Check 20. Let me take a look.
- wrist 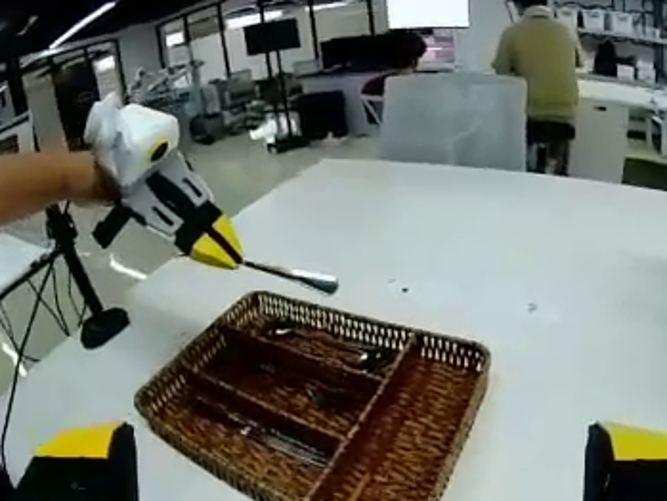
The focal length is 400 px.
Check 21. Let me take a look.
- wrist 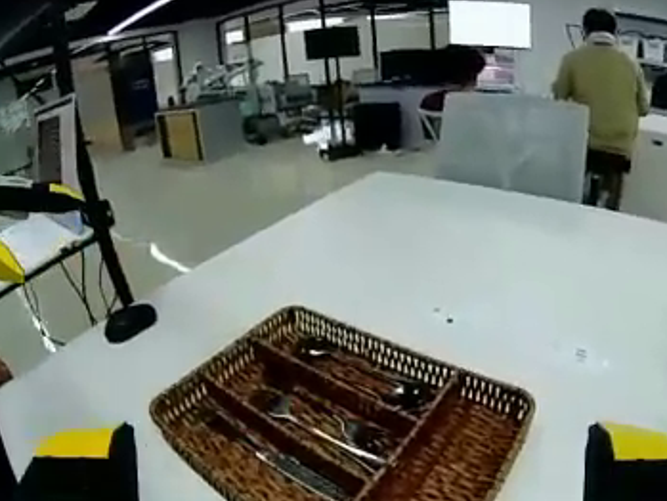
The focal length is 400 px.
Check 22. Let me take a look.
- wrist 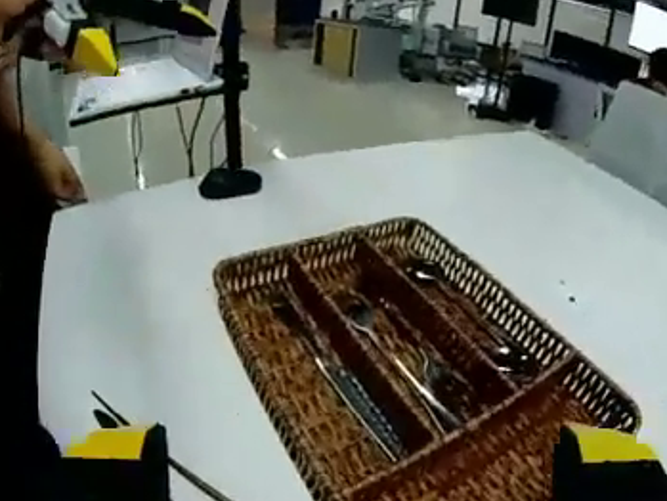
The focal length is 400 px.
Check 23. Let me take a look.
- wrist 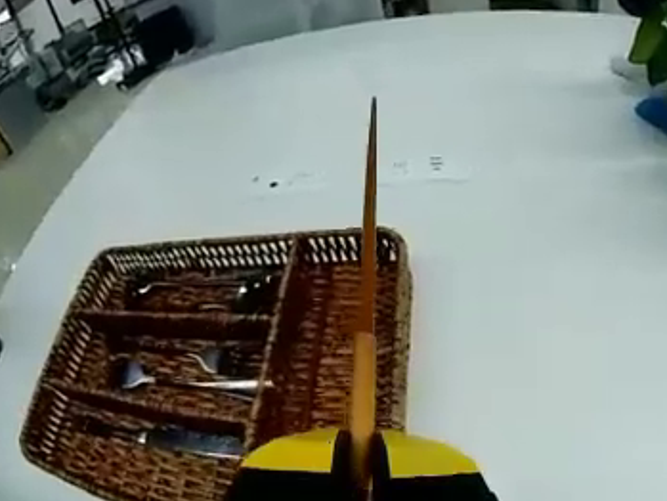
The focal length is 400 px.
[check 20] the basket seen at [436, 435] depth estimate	0.4 m.
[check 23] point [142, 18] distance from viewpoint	3.5 m.
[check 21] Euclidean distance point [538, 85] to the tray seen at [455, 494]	5.3 m.
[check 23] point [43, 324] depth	0.4 m.
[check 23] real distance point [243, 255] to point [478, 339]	0.2 m.
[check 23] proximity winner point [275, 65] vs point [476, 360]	Point [476, 360].
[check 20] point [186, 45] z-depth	5.6 m.
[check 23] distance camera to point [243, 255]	0.4 m.
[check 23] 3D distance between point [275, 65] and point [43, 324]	0.7 m.
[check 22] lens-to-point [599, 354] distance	0.4 m.
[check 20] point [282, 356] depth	0.5 m.
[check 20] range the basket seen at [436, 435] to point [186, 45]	6.7 m.
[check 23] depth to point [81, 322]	0.4 m.
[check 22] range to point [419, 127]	3.5 m.
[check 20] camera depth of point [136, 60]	5.5 m.
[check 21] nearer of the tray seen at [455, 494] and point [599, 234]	The tray seen at [455, 494].
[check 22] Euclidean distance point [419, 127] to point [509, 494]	3.6 m.
